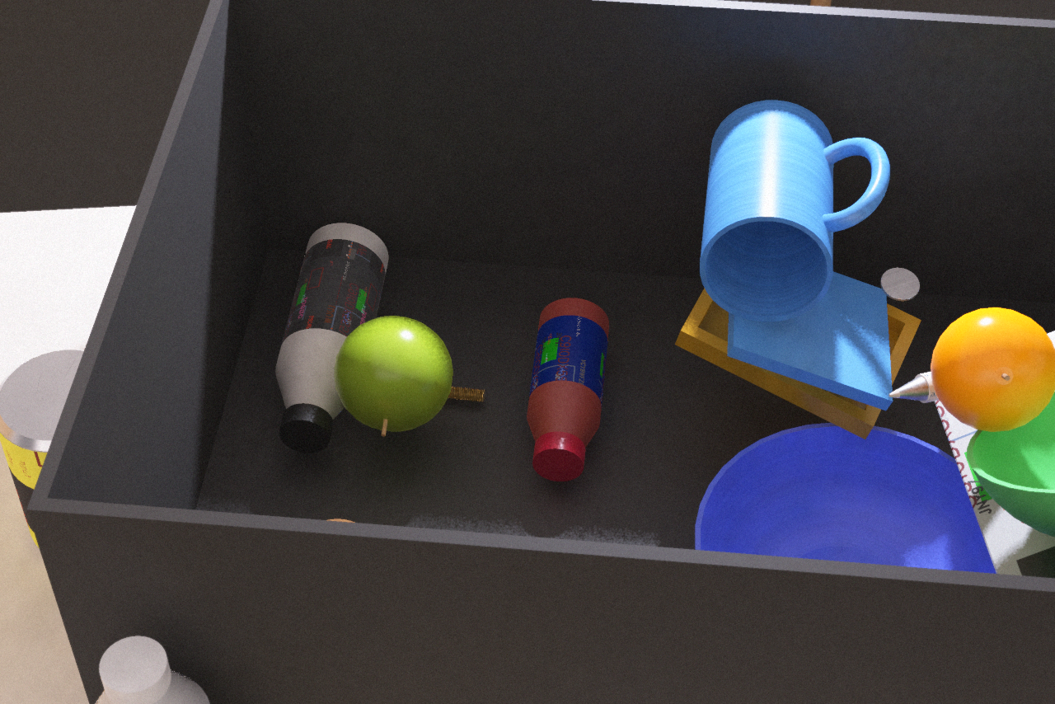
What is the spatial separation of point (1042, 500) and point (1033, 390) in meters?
0.07

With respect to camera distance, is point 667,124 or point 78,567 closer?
point 78,567

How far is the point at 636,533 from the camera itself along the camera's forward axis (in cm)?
106.5

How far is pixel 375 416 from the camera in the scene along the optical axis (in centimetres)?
105.8

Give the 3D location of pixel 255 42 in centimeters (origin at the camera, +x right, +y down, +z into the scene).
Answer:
(-16.3, -18.5, 110.1)

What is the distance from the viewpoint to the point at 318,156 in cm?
116.2

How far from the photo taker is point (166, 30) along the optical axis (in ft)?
9.56

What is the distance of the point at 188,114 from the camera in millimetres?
997

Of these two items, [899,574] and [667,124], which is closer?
[899,574]

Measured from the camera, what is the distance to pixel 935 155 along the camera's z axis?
1.11 m

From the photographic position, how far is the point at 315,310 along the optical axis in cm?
111.5

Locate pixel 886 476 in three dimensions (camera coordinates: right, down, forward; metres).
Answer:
(0.206, 0.071, 1.057)

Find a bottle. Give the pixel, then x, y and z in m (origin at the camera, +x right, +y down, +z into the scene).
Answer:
(567, 386), at (0.024, 0.020, 1.084)

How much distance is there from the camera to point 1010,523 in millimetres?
946

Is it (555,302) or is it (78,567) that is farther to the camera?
(555,302)

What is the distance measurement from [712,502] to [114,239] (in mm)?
466

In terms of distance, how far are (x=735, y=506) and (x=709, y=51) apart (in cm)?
26.5

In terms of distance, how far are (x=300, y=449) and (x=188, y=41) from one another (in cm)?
192.6
